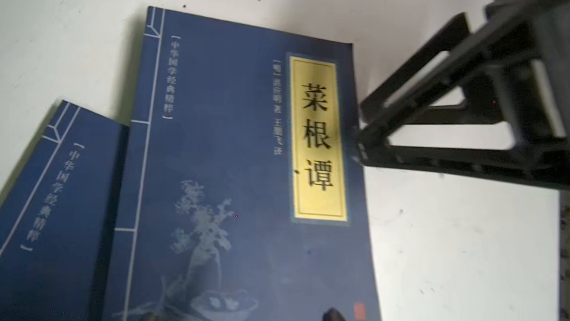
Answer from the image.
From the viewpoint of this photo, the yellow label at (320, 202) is 6.9 inches away.
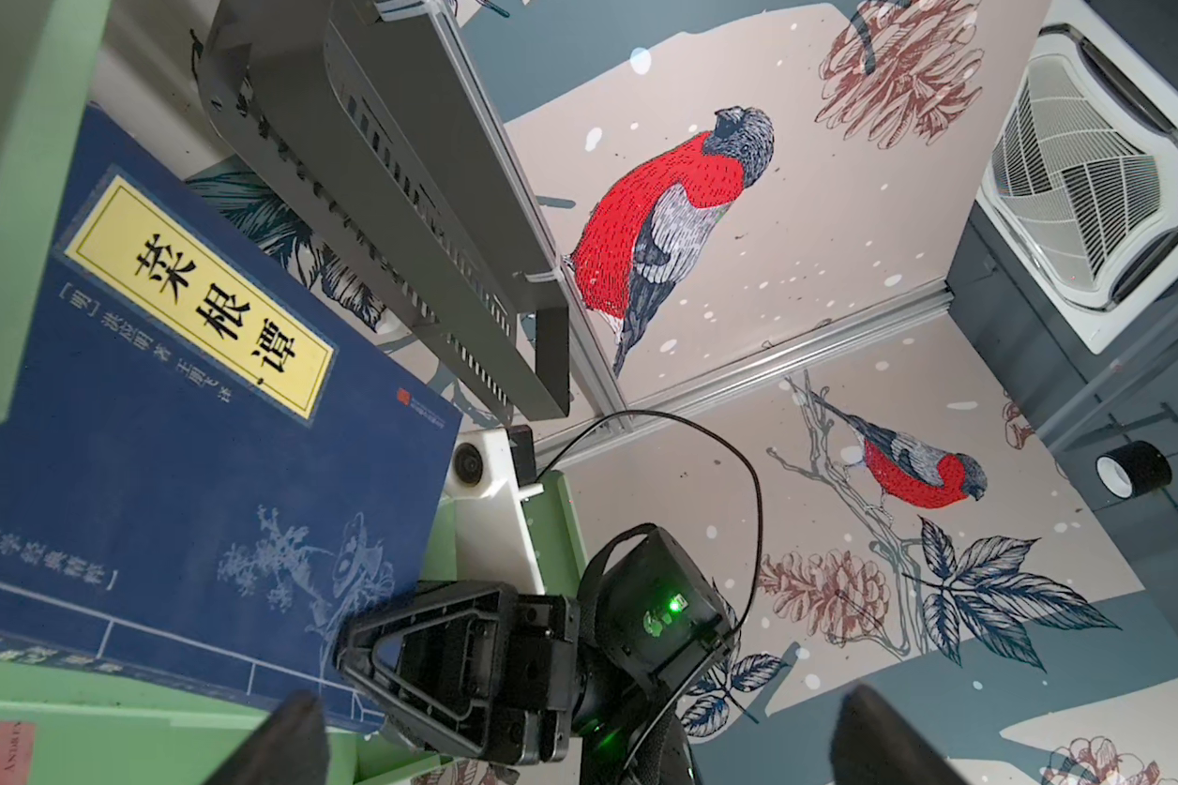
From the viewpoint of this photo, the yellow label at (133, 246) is 8.0 inches away.
